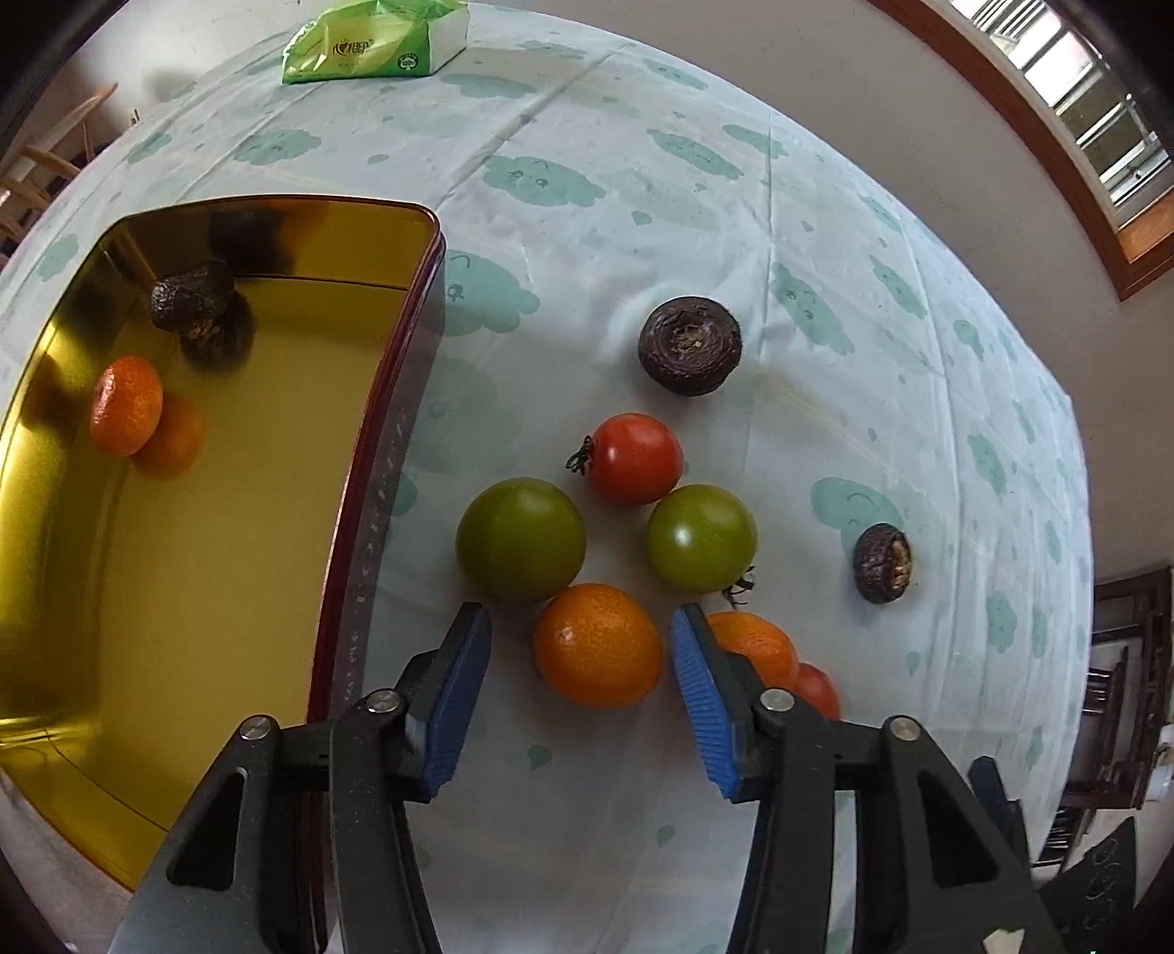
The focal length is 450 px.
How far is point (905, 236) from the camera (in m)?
0.312
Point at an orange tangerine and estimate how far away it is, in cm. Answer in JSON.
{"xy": [597, 644], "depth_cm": 11.6}
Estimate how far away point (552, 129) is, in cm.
21.2
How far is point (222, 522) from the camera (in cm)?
12.1
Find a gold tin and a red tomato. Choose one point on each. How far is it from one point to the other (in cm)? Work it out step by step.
Gold tin: pixel (221, 514), depth ≈ 12.2 cm
Red tomato: pixel (636, 457), depth ≈ 13.9 cm
Difference across the image ≈ 14.5 cm
Depth difference = 13.9 - 12.2 = 1.7 cm
Distance = sqrt(difference across the image^2 + depth difference^2) = sqrt(14.5^2 + 1.7^2) = 14.6 cm
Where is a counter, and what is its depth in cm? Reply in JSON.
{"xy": [845, 242], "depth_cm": 26.0}
